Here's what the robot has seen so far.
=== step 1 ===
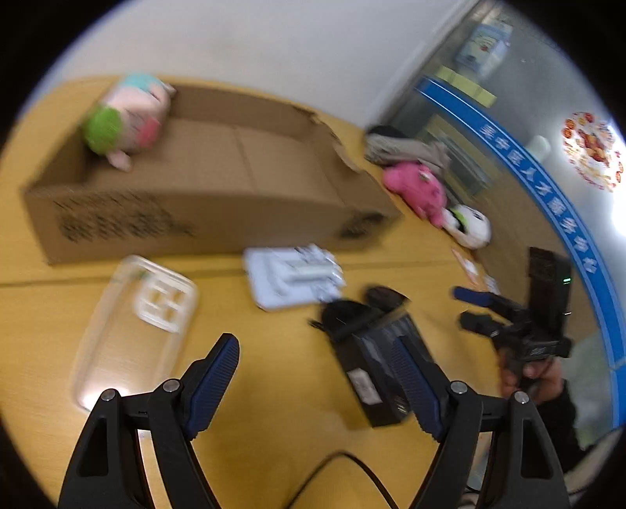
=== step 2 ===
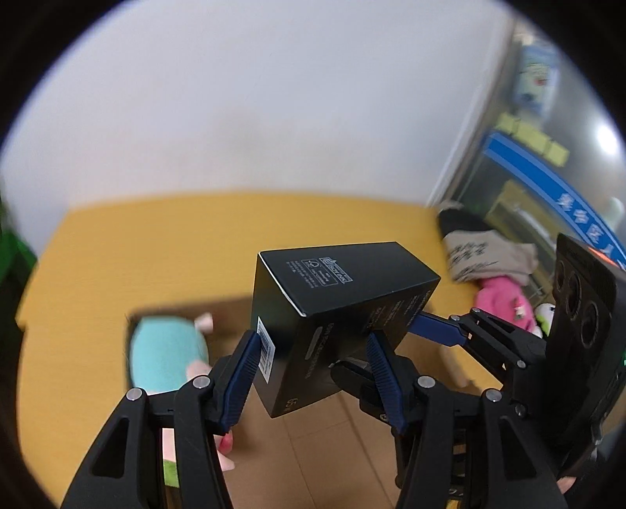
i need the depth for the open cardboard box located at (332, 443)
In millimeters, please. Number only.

252

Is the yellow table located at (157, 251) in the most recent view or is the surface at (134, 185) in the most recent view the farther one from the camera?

surface at (134, 185) in the most recent view

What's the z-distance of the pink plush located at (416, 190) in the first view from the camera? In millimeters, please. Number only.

590

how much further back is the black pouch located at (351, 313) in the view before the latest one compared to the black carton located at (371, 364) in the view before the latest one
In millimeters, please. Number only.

43

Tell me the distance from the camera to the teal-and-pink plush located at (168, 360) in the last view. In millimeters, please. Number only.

188

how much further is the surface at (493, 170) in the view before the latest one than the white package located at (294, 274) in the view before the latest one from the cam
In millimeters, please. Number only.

410

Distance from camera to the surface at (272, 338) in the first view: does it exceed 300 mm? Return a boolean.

false

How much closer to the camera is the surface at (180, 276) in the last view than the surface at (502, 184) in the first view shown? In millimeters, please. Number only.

271

